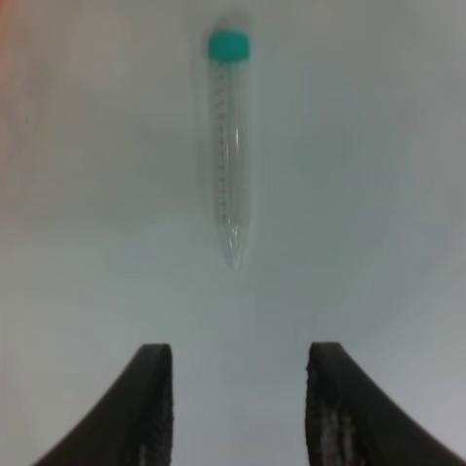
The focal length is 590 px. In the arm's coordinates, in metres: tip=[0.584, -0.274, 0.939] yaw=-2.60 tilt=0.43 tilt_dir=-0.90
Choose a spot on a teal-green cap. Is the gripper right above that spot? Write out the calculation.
Teal-green cap: pixel (230, 46)
Going straight down, the gripper lands at: (234, 303)
Gap right in the picture ≈ -0.003 m
Gap up in the picture ≈ 0.131 m
Picture right, in the arm's axes = (cos(yaw), sin(yaw)) = (cos(-2.60), sin(-2.60)) = (-0.857, -0.516)
Picture up, in the arm's axes = (-sin(yaw), cos(yaw)) = (0.516, -0.857)
Move = gap right * picture right + gap up * picture up = -0.003 * (-0.857, -0.516) + 0.131 * (0.516, -0.857) = (0.070, -0.111) m
Goal = tip + move = (0.584, -0.274) + (0.070, -0.111) = (0.654, -0.385) m
Distance to move = sqrt(0.070^2 + (-0.111)^2) = 0.131 m
Lined up (within 0.02 m)? 0.131 >= 0.02, so no
